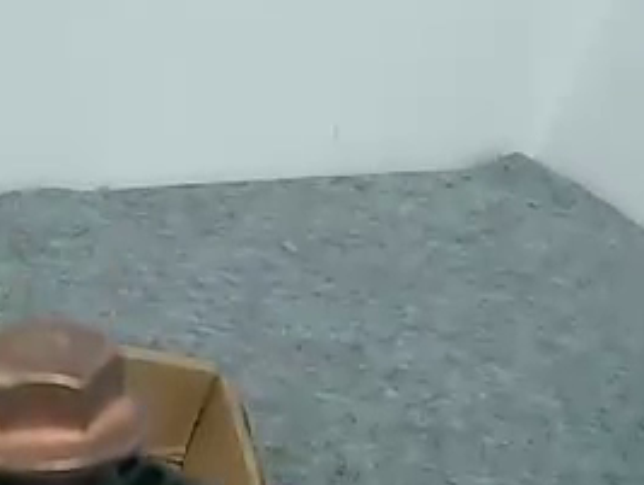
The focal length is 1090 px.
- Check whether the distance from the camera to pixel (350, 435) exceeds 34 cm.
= Yes.
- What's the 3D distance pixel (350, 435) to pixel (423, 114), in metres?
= 0.313
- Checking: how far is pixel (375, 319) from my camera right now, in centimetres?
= 54.3
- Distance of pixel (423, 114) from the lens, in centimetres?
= 72.4
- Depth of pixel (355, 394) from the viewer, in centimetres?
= 48.6
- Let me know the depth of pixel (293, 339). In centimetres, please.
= 50.8
